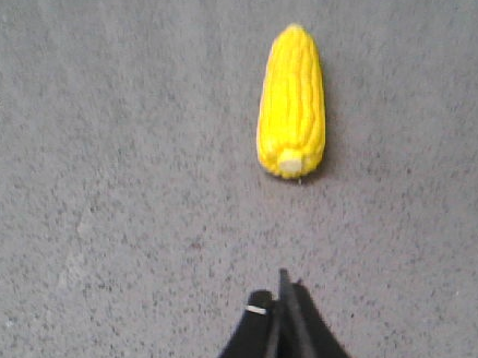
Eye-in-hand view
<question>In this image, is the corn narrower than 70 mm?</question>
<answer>Yes</answer>
